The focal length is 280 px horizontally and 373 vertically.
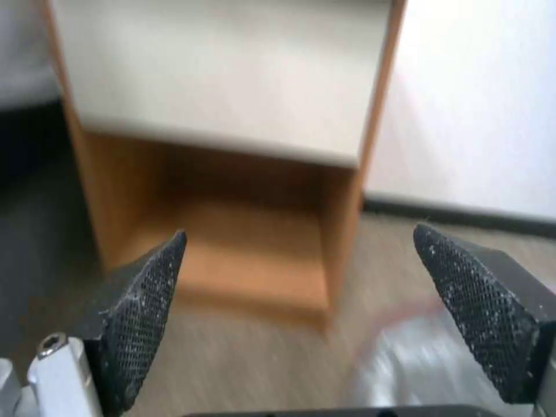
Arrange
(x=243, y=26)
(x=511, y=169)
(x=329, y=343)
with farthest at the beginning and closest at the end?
(x=511, y=169) > (x=329, y=343) > (x=243, y=26)

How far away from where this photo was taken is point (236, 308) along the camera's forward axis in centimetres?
53.0

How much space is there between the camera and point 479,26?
1.967 feet

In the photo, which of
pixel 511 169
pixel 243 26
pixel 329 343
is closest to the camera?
pixel 243 26

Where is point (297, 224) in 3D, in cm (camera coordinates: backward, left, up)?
(-62.4, -4.5, -1.8)

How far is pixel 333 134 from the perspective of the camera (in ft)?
1.197

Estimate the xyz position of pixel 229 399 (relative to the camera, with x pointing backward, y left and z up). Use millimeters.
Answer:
(-438, 75, -217)

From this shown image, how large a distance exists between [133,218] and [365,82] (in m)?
0.461

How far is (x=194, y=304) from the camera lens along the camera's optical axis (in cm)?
53.3

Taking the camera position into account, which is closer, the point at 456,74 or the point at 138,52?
the point at 138,52

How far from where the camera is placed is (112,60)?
337mm

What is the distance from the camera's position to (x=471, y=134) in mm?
710

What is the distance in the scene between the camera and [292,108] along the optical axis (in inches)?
13.92

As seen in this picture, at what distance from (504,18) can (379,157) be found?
1.076 ft

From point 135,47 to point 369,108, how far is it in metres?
0.285

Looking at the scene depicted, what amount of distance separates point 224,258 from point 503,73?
2.282ft

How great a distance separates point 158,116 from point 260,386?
0.343 m

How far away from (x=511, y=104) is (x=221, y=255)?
2.386 feet

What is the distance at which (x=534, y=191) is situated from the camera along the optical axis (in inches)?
30.57

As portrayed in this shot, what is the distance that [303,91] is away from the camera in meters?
0.343

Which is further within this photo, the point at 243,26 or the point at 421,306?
the point at 421,306

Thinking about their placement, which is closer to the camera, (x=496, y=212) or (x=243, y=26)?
(x=243, y=26)

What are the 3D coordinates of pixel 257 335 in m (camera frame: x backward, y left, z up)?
(-0.516, 0.037, -0.167)
